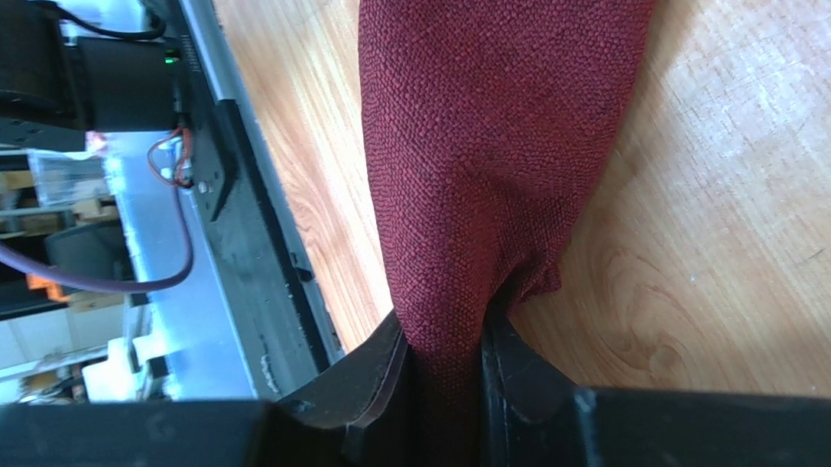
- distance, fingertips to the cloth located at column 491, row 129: 2.5 in.
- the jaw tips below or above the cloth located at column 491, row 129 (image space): Below.
